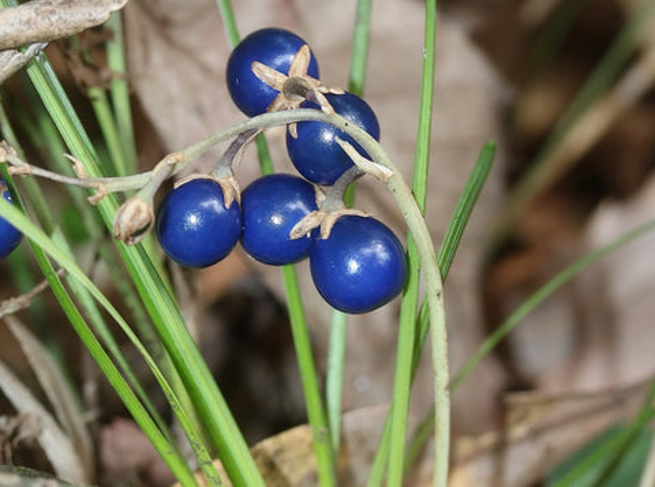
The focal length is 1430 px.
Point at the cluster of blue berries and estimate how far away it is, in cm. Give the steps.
Position in the image: (281, 195)
Endpoints: (246, 37), (330, 304)
Apparent size = √((330 - 246)² + (304 - 37)²) = 280 px
Actual size ≈ 2.3 cm
Distance from the camera = focal length × actual size / apparent size = 1430 × 2.3 / 280 = 11.7 cm
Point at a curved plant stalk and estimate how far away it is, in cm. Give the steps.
Position in the image: (414, 229)
Endpoints: (288, 112), (446, 478)
Apparent size = √((446 - 288)² + (478 - 112)²) = 399 px
Actual size ≈ 3.1 cm
Distance from the camera = focal length × actual size / apparent size = 1430 × 3.1 / 399 = 11.1 cm
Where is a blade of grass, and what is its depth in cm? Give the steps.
Position in the image: (153, 295)
Endpoints: (6, 0), (251, 483)
Apparent size = √((251 - 6)² + (483 - 0)²) = 542 px
Actual size ≈ 4.7 cm
Distance from the camera = focal length × actual size / apparent size = 1430 × 4.7 / 542 = 12.4 cm
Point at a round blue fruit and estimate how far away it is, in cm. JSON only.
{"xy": [358, 265], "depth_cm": 11.3}
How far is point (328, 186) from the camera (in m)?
0.12
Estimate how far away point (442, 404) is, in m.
0.12
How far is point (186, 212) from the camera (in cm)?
11.4
